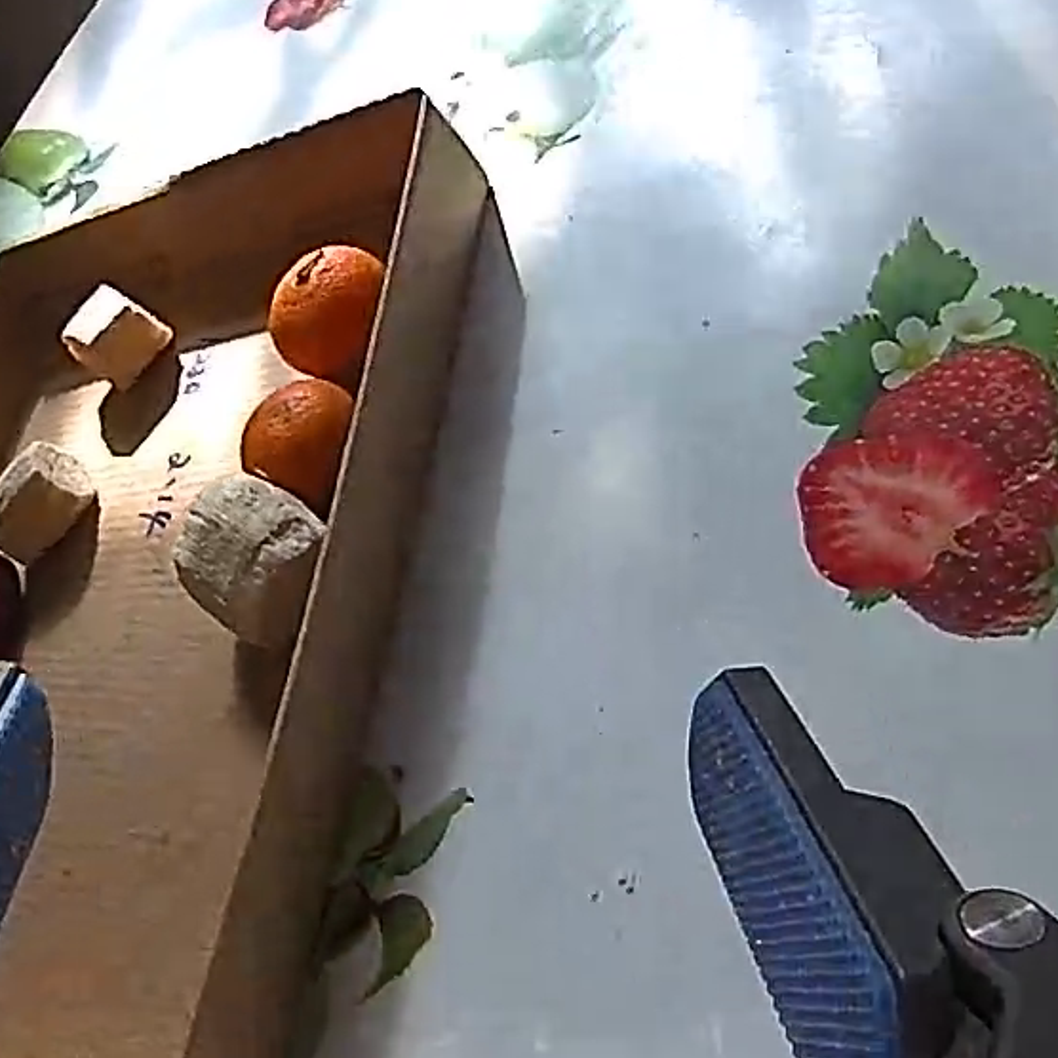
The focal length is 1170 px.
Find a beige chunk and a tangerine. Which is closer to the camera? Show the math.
Beige chunk: at (250, 541), depth ≈ 25.5 cm
Tangerine: at (324, 309), depth ≈ 29.8 cm
Comparison: 25.5 < 29.8
Answer: beige chunk
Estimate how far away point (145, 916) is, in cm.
24.7
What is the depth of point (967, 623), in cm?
18.0
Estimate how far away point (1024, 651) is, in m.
0.170
